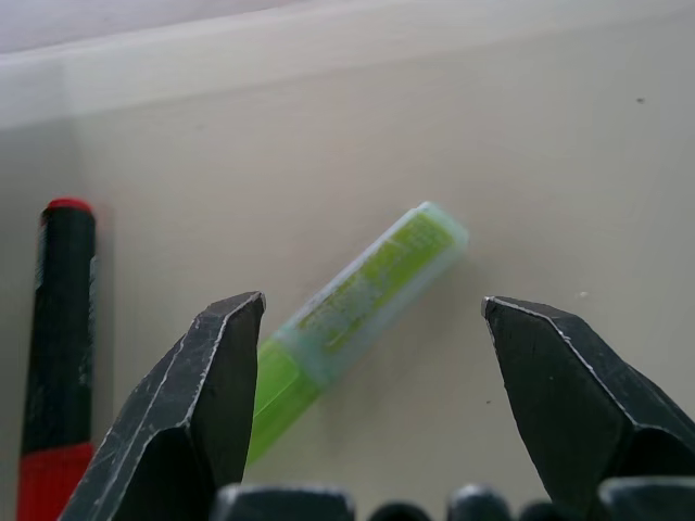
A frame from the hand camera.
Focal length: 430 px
- If I'm looking through this camera, how far away is the highlighter at (353, 320)? I need it in m.
- 0.136 m
- Which sits further from the lens, pixel (506, 322) or pixel (117, 326)?
- pixel (117, 326)
- What is the direct line distance between the highlighter at (353, 320) and pixel (79, 416)? I need it in m.
- 0.089 m
- How much distance separates the camera from pixel (79, 416)? I need it in m.
- 0.130 m
